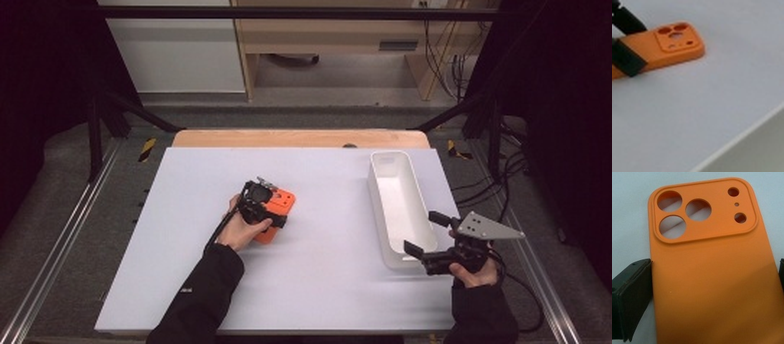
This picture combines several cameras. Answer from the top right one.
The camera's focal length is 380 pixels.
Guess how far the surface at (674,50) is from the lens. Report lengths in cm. Roughly 40.1 cm.
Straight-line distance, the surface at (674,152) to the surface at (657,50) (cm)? Looks like 14.5 cm.
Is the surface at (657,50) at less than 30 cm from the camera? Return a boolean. False
